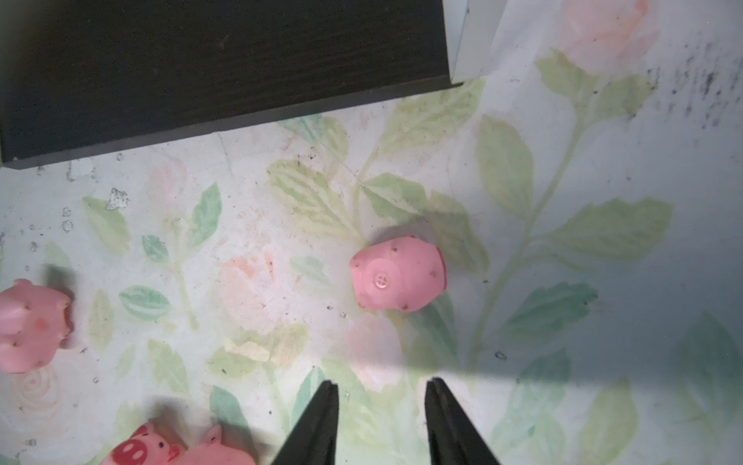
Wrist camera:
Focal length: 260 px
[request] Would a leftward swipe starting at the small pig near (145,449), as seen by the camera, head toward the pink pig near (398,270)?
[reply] No.
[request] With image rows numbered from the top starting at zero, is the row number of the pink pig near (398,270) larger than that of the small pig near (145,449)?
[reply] No.
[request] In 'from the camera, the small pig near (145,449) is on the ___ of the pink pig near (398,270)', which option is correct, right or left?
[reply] Left.
